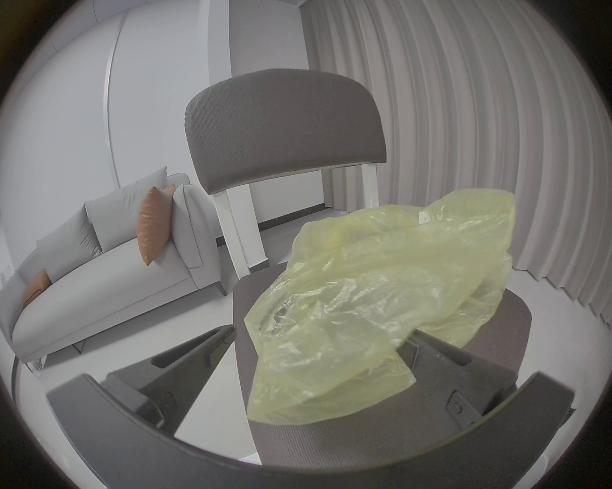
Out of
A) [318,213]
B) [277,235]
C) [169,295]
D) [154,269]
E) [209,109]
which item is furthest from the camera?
[318,213]

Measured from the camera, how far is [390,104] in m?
0.978

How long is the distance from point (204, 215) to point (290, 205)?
1.199 metres

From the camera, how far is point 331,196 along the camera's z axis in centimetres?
195.6

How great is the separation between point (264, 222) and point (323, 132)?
5.008 ft

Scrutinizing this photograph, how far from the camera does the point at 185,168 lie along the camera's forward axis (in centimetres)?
106.1

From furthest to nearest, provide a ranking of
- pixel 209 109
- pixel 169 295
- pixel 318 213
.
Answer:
pixel 318 213 → pixel 169 295 → pixel 209 109

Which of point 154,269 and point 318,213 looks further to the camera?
point 318,213

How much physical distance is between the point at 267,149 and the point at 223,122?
82mm

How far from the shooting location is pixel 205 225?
68.4cm

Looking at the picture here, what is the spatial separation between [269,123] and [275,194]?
59.20 inches

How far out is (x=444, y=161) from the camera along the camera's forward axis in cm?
88.1

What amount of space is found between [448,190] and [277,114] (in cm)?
129.4

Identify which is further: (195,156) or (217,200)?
(217,200)

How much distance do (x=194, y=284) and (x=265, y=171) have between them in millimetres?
765

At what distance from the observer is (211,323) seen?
0.711 metres

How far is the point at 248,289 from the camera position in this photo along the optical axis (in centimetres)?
26.5

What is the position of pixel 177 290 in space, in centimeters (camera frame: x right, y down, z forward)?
(-64.1, 22.4, 68.0)

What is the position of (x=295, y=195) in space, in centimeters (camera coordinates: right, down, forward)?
(-11.9, -56.1, 179.1)

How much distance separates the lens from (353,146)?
11.42 inches

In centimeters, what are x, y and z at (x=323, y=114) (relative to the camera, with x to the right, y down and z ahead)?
(3.1, -23.7, 24.8)

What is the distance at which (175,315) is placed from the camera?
76.0cm

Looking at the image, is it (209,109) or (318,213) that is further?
(318,213)
